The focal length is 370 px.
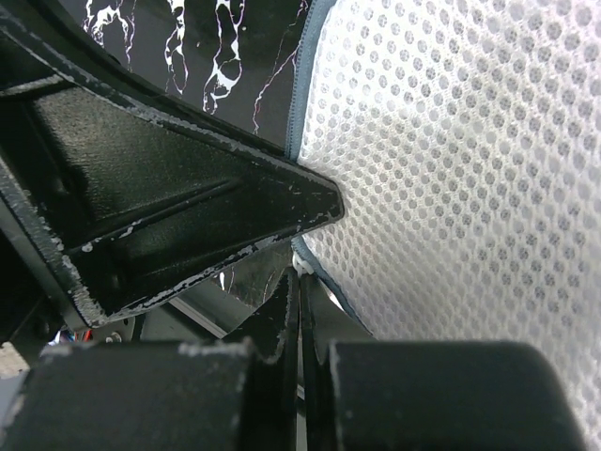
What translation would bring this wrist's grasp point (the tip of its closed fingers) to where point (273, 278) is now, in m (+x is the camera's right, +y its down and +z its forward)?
(-0.017, 0.011, 0.080)

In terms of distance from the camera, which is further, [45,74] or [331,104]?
[331,104]

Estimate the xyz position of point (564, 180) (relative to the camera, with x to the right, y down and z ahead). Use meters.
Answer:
(0.058, -0.011, 0.081)

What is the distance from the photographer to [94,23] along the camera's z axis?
0.984ft

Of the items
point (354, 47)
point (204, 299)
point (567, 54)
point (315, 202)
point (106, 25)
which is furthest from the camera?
point (106, 25)

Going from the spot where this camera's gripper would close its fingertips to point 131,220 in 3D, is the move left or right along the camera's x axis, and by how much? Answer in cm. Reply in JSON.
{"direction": "left", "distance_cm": 4.6}

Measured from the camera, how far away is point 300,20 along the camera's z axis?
0.673 feet

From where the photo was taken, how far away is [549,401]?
3.0cm

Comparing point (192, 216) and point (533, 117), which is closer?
point (533, 117)

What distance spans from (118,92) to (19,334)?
0.06 meters

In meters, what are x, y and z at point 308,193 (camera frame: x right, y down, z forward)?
(0.001, -0.012, 0.117)

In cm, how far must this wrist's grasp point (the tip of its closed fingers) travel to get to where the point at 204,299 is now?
14.5

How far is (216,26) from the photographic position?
0.24m

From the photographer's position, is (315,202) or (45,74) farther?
(315,202)

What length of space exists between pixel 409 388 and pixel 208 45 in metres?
0.26

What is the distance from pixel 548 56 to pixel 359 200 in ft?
0.20

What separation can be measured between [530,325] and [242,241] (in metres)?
0.08

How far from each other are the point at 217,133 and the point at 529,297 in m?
0.09

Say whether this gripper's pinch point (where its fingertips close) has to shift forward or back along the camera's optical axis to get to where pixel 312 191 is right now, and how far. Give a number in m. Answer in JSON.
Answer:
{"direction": "back", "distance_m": 0.032}

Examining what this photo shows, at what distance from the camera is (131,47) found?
0.915 ft

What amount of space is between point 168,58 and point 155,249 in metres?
0.20

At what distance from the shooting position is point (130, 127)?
0.10 meters

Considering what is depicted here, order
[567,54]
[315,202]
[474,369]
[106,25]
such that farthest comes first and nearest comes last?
[106,25] → [315,202] → [567,54] → [474,369]

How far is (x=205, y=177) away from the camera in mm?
106

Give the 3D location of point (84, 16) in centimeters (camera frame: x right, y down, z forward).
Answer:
(-18.4, -17.9, 30.6)

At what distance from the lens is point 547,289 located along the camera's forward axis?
0.291 feet

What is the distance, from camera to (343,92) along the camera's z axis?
0.340 feet
